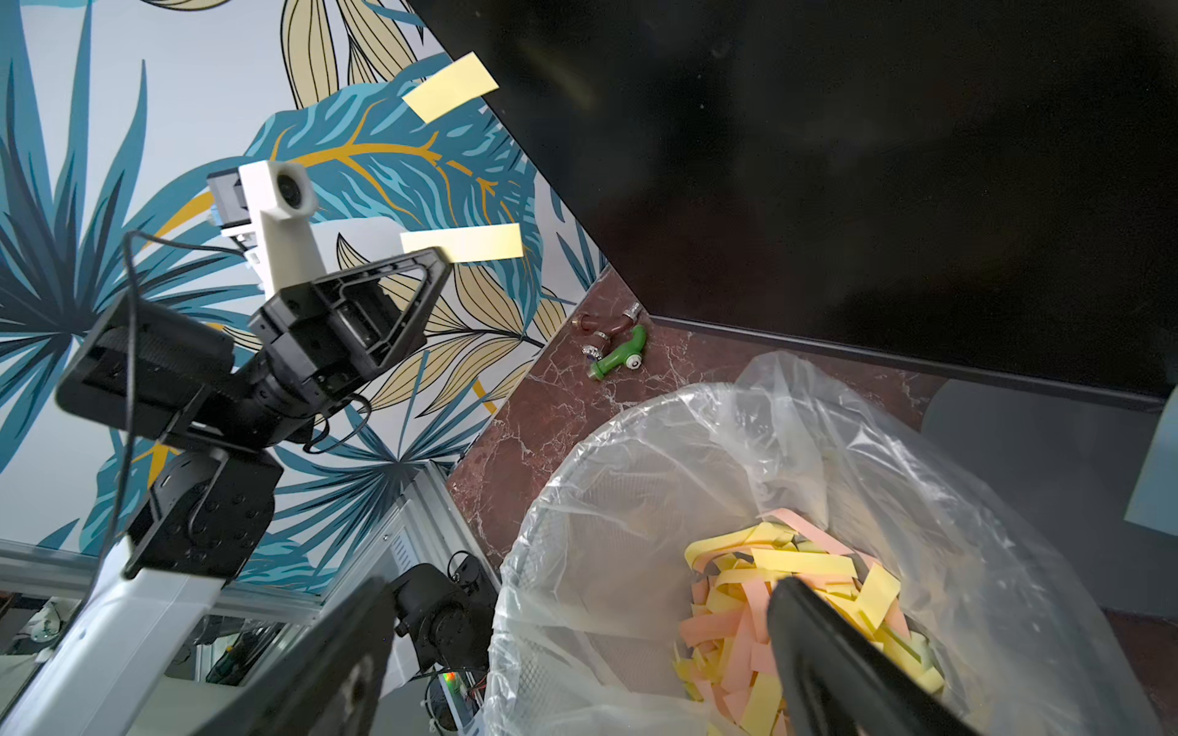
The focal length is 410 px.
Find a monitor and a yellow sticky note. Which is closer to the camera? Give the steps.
Monitor: at (828, 158), depth ≈ 17.0 cm
Yellow sticky note: at (461, 245), depth ≈ 25.4 cm
Depths: 17.0 < 25.4
Answer: monitor
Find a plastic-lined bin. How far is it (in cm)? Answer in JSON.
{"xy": [542, 508], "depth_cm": 24.7}
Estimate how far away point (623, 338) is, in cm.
63.8
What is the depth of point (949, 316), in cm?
21.6
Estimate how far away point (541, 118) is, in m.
0.228
